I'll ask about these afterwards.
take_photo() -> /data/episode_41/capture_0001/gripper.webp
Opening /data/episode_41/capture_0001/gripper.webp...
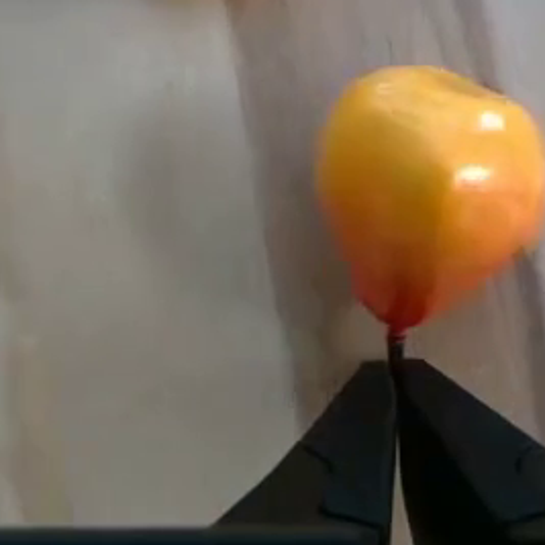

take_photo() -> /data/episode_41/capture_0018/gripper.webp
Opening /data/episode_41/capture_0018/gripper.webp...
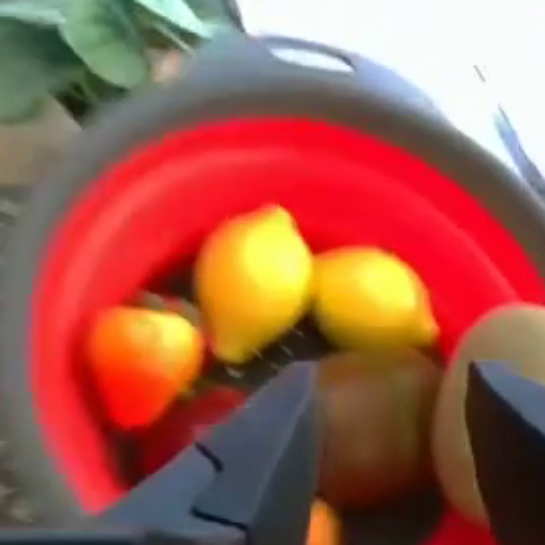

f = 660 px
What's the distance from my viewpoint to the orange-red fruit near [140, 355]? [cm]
It's 19.6 centimetres away.
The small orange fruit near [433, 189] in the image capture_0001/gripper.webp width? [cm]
I'd say 3.3 centimetres.
